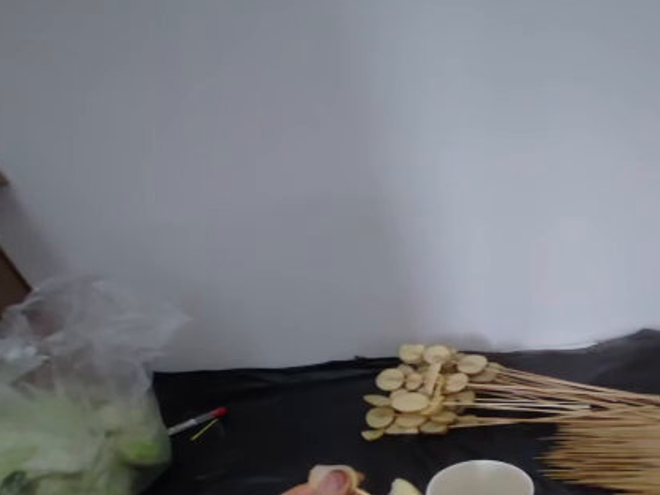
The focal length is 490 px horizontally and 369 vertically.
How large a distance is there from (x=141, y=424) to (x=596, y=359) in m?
0.53

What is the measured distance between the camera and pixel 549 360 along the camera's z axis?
59.7 centimetres

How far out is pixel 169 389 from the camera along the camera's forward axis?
28.73 inches

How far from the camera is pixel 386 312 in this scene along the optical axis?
26.63 inches

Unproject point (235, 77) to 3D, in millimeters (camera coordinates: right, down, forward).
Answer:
(-101, -250, 726)

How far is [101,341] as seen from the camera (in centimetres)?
48.0

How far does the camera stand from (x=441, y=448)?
44.4 centimetres

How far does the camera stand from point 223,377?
72.3 cm

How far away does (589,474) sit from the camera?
34.7cm

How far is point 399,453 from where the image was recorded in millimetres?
450

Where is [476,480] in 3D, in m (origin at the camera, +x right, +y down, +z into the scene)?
(0.098, 0.210, 0.292)

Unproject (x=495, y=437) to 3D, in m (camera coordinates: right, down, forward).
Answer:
(0.165, 0.252, 0.445)

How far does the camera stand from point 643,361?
542 mm
